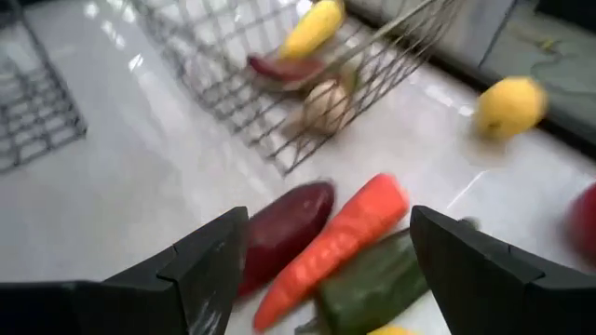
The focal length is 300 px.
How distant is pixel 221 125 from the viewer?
0.336 m

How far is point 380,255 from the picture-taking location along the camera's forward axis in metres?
0.214

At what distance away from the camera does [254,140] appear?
31.6 centimetres

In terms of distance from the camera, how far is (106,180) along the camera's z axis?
29.6 centimetres

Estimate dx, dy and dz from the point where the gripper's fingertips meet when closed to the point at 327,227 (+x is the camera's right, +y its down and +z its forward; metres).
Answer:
(0.009, 0.026, 0.121)

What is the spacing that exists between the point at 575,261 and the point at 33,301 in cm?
32.4

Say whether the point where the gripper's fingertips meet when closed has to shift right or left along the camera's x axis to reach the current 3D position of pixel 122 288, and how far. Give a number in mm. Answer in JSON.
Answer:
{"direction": "left", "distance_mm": 38}

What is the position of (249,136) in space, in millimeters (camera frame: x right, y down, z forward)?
(-56, -35, 323)

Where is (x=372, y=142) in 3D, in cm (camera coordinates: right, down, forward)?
(7.2, -2.7, 31.4)

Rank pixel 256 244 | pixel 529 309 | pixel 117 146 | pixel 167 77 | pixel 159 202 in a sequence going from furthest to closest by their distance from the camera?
pixel 167 77, pixel 117 146, pixel 159 202, pixel 256 244, pixel 529 309

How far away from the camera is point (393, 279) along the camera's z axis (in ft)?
0.672

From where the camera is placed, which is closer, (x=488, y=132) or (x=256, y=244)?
(x=256, y=244)

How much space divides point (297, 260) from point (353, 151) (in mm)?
135

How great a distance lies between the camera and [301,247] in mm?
226

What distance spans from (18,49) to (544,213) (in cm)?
68.0

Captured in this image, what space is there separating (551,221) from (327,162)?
201mm

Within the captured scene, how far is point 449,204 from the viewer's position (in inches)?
10.64

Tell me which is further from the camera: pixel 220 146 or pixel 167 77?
pixel 167 77

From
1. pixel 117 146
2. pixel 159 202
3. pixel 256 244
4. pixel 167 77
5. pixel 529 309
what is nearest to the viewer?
pixel 529 309

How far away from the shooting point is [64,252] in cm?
25.4

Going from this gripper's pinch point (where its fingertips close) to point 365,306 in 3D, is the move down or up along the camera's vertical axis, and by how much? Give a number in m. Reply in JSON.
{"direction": "down", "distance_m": 0.071}

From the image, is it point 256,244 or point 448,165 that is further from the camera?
point 448,165

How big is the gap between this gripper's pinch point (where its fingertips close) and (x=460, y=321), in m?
0.048

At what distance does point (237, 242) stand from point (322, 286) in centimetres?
13.3

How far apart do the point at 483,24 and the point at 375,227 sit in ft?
5.001

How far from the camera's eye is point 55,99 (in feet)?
1.212

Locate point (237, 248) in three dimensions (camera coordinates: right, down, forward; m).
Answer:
(-0.020, 0.025, 0.096)
